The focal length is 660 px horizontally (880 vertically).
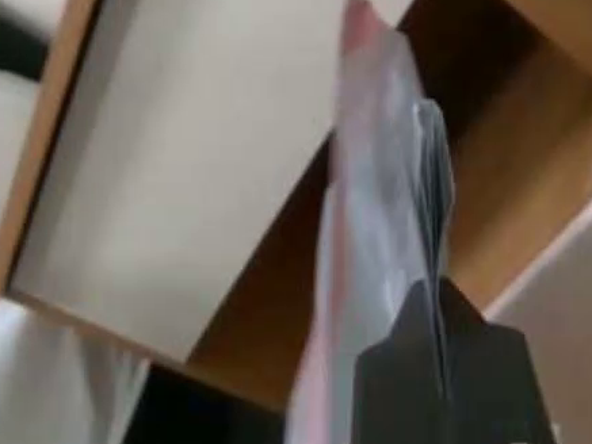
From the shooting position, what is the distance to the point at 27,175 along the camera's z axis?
44.5 centimetres

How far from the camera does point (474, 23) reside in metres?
0.70

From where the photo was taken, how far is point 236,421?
2.339 ft

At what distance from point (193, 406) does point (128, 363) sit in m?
0.09

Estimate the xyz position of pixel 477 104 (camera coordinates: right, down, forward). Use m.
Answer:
(0.188, -0.091, 0.658)

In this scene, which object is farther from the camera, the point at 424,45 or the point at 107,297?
the point at 424,45

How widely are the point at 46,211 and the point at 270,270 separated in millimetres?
241

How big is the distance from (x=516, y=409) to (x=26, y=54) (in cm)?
79.0

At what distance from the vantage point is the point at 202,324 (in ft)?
1.85

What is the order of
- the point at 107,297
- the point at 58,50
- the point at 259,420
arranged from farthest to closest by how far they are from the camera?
the point at 259,420 > the point at 107,297 > the point at 58,50

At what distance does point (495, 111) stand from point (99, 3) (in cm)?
39.1

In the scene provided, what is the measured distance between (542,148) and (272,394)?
11.68 inches

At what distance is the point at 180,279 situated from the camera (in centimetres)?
52.9

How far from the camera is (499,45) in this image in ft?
2.15

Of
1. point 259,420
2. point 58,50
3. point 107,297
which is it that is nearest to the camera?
point 58,50

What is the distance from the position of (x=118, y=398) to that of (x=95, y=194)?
0.20 meters

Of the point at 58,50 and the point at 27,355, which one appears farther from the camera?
the point at 27,355

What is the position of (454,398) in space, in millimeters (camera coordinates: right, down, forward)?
(26, 22, 106)

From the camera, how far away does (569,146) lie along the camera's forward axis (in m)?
0.53

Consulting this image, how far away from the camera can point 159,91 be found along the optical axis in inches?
16.50

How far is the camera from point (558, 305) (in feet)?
0.68

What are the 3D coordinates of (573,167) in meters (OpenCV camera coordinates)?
(0.230, -0.034, 0.516)

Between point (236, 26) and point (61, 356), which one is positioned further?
point (61, 356)
